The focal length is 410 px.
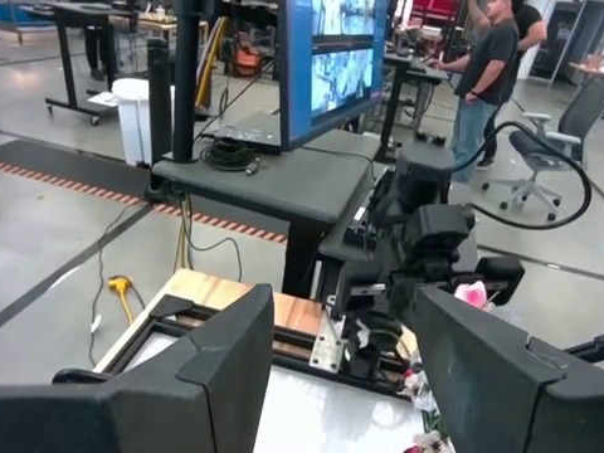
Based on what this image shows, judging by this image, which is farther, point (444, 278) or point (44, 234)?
point (44, 234)

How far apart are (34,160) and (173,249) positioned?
5.431ft

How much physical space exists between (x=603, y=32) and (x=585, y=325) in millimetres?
4612

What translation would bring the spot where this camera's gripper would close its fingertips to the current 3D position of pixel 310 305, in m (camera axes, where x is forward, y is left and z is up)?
(0.718, -0.005, -0.139)

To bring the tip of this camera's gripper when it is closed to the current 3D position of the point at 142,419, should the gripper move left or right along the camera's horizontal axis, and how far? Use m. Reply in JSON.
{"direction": "left", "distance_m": 0.028}

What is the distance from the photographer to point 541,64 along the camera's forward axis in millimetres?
5447

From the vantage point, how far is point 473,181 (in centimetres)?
375.6

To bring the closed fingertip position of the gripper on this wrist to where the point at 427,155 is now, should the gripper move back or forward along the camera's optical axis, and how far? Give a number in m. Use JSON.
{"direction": "forward", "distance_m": 0.300}

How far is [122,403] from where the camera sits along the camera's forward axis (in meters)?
0.04

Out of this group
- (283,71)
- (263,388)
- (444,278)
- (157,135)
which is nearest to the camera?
(263,388)

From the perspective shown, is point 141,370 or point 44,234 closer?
point 141,370

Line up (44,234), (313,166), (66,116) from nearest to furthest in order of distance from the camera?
(313,166), (44,234), (66,116)

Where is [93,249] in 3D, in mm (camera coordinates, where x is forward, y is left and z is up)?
(2299, 1169, -131)

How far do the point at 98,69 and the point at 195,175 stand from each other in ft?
13.82

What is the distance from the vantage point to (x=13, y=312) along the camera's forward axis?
1848 millimetres

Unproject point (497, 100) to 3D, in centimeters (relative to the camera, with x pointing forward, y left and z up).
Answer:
(286.4, -139.1, 89.9)

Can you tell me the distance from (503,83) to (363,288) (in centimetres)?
294.8

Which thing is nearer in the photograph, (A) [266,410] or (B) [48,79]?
(A) [266,410]

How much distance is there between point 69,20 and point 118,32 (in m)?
0.55

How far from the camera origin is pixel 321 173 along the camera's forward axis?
1.05 meters

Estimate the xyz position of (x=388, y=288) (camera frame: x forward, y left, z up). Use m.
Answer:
(0.397, -0.084, -0.061)

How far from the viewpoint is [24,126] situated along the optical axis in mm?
3666

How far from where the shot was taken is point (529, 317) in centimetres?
218.5

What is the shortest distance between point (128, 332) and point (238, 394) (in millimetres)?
702

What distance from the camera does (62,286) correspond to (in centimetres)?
202.5

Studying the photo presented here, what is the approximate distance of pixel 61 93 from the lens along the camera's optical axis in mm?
4553

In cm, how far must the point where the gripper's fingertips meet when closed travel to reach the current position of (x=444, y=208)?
29.5
